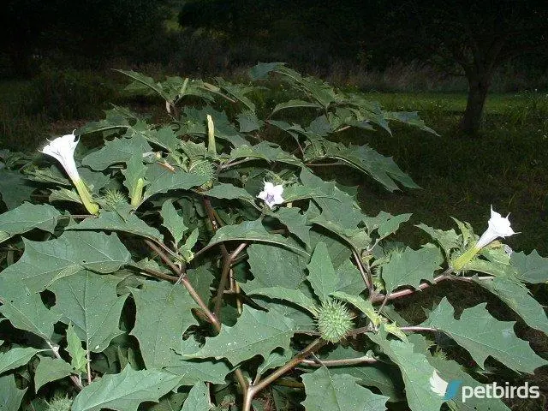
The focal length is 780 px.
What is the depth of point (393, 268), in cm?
81.4
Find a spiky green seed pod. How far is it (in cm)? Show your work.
Pixel: (333, 320)
Edge pixels: (331, 300), (335, 342)
Apparent size = √((335 − 331)² + (342 − 300)²) = 42 px
Real size ≈ 4.2 cm
Depth = focal length × real size ÷ apparent size = 780 × 4.2 ÷ 42 = 78.0 cm
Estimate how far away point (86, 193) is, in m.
0.893
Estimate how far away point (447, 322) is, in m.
0.778
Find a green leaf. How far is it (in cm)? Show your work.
Pixel: (485, 336)
Edge pixels: (432, 311), (542, 365)
Apparent size = √((542 − 432)² + (365 − 311)²) = 123 px
Real size ≈ 11.9 cm
Depth = focal length × real size ÷ apparent size = 780 × 11.9 ÷ 123 = 75.5 cm
